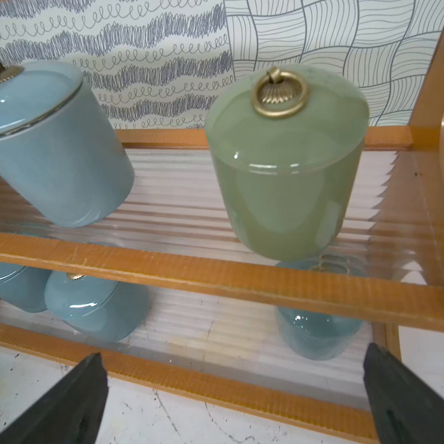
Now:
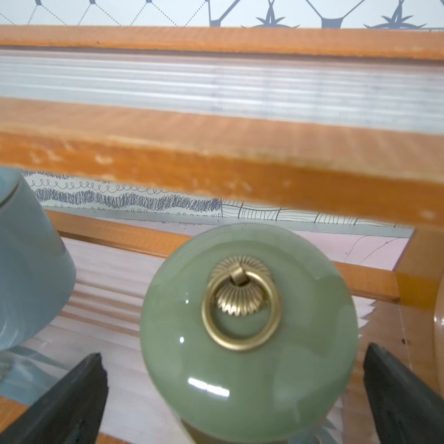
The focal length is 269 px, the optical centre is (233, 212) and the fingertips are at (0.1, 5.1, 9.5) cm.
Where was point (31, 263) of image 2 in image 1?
[100, 150]
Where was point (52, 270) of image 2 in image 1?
[115, 161]
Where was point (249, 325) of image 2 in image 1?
[285, 105]
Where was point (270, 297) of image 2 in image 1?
[300, 84]
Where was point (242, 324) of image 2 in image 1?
[280, 105]
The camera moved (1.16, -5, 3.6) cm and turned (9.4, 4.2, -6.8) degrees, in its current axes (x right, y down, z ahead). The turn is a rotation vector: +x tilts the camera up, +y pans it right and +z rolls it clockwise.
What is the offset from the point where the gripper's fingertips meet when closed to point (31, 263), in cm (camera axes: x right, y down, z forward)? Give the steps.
Match in image 1: (100, 150)
Lens distortion: small, but non-square pixels can throw off triangulation
Depth by eye ≈ 15.1 cm
Right of the camera ≈ -11.4 cm
Down from the camera ≈ 2.7 cm
Offset = (right, down, depth) − fingertips = (-11.4, 2.7, 15.1) − (0.1, 5.1, 9.5) = (-11.5, -2.4, 5.6) cm
Between the fingers? no
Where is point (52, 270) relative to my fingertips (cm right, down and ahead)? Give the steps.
Match in image 1: (115, 161)
Lens distortion: small, but non-square pixels can throw off triangulation
Depth by eye ≈ 16.7 cm
Right of the camera ≈ -11.2 cm
Down from the camera ≈ 3.4 cm
Offset = (right, down, depth) − fingertips = (-11.2, 3.4, 16.7) − (0.1, 5.1, 9.5) = (-11.3, -1.7, 7.2) cm
Between the fingers? no
